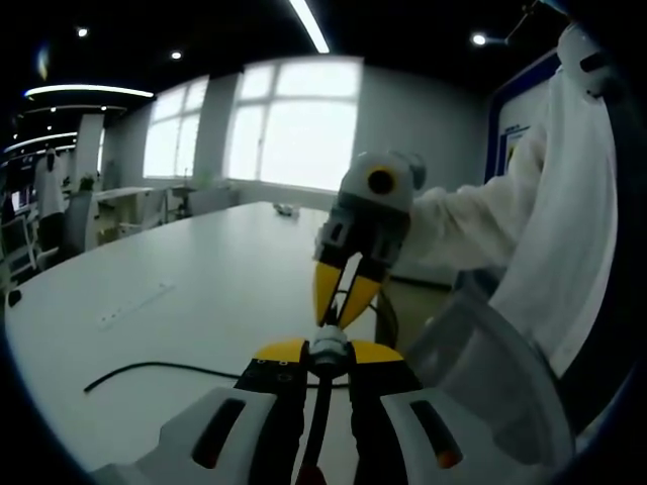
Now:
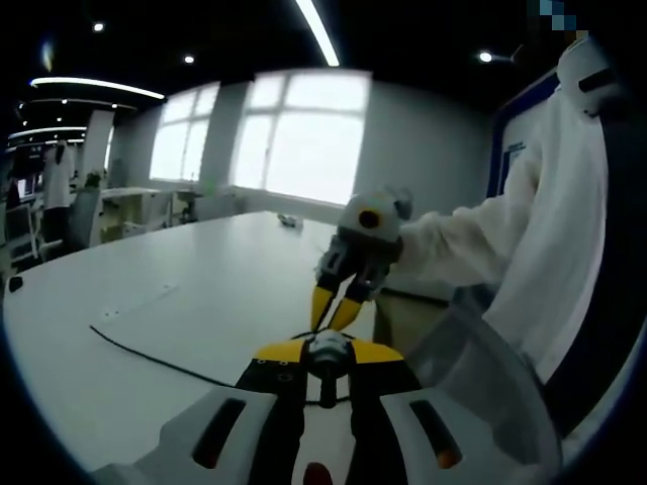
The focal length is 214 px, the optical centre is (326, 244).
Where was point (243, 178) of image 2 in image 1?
[236, 170]
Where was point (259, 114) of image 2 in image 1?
[250, 105]
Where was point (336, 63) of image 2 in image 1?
[326, 50]
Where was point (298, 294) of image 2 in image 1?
[297, 285]
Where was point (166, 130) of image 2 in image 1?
[157, 128]
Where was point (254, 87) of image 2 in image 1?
[243, 78]
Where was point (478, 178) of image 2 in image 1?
[476, 161]
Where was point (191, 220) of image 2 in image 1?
[187, 216]
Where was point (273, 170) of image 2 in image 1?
[267, 160]
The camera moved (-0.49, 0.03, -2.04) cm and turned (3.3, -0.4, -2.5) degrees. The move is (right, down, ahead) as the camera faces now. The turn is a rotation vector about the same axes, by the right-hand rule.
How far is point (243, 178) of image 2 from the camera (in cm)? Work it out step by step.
Same point in image 1: (236, 170)
Lens distortion: too large to triangulate
Estimated depth ≈ 262.6 cm
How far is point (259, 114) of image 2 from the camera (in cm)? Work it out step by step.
Same point in image 1: (250, 105)
Lens distortion: too large to triangulate
Estimated depth ≈ 237.5 cm
